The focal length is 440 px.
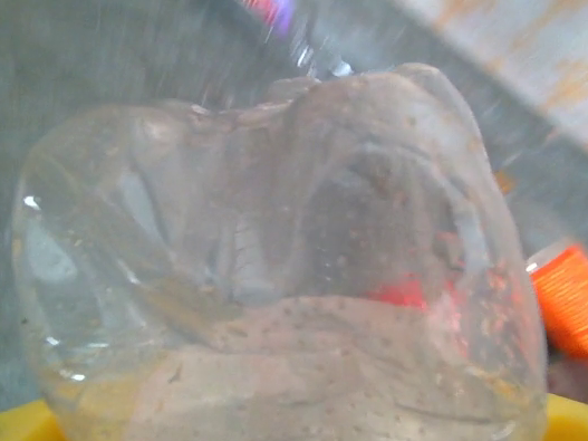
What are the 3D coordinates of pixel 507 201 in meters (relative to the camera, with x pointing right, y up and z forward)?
(0.186, 0.017, 0.376)

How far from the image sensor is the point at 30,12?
29.5 centimetres

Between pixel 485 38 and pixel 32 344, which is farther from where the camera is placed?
pixel 485 38

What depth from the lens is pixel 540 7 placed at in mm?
385

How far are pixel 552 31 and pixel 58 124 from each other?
0.418 meters

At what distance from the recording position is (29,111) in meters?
0.272

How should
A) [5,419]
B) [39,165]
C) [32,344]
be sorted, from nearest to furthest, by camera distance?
[5,419]
[32,344]
[39,165]

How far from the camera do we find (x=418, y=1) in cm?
42.6

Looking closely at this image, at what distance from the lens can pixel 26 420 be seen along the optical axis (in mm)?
69

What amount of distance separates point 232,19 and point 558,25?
291 mm

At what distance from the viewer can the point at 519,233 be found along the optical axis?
14.49 inches

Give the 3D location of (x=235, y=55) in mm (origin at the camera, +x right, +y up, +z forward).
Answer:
(-44, 126, 337)

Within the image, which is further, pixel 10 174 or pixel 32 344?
pixel 10 174

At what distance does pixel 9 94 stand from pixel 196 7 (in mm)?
149

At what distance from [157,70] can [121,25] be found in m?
0.043

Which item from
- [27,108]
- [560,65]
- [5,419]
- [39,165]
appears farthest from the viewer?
[560,65]

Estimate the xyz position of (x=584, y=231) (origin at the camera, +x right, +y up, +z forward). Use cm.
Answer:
(27.1, -1.0, 39.7)

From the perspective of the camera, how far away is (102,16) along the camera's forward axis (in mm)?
311

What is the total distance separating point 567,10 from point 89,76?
0.395 m

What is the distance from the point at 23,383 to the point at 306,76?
27.6cm

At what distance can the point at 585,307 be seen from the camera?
0.948ft

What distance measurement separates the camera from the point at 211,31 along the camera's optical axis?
0.337m

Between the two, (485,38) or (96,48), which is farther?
(485,38)
